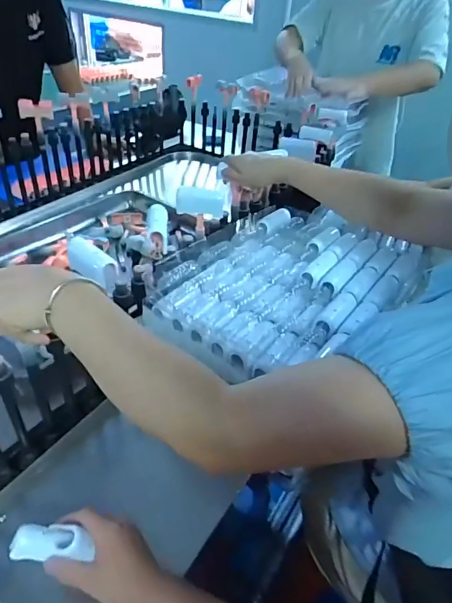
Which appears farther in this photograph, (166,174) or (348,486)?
(166,174)

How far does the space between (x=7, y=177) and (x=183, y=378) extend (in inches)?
36.54

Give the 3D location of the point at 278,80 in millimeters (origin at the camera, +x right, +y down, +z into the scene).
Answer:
(164, -686, 1350)

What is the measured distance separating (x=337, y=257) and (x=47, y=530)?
504mm

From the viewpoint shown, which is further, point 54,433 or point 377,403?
point 54,433

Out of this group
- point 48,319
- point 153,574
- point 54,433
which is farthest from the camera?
point 54,433

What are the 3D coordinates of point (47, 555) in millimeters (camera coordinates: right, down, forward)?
(-183, 260, 445)

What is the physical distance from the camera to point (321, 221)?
71.4 centimetres

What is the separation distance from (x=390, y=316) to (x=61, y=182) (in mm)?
1080

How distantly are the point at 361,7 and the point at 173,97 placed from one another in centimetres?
69.1

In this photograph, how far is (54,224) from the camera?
1084 mm

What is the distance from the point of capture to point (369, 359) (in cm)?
30.4

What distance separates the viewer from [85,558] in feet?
1.462

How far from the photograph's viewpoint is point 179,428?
335mm

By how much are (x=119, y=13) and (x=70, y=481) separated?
259.7 cm

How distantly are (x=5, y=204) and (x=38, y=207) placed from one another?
0.087 m

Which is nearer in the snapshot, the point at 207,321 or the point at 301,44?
the point at 207,321

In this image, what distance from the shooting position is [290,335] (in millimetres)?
544

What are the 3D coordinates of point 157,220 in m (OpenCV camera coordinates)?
(-0.095, -0.114, 0.609)

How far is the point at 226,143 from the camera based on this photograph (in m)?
1.419

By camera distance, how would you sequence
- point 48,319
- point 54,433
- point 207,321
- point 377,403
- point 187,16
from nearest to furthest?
point 377,403
point 48,319
point 207,321
point 54,433
point 187,16

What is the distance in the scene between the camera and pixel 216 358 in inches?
20.84

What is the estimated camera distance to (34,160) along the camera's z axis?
42.81 inches
